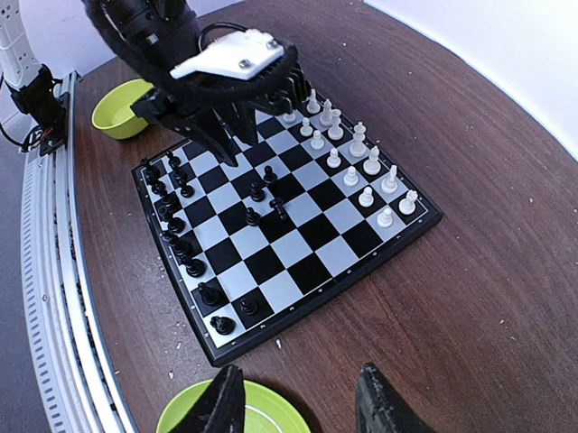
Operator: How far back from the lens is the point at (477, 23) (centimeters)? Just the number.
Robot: 41.4
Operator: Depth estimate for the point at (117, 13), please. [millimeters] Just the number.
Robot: 161
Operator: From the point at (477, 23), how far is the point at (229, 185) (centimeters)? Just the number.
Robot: 51.8
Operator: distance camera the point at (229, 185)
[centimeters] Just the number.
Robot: 34.7
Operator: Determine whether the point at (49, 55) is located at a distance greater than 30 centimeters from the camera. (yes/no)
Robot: Yes.
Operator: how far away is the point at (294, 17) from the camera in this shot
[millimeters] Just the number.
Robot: 575
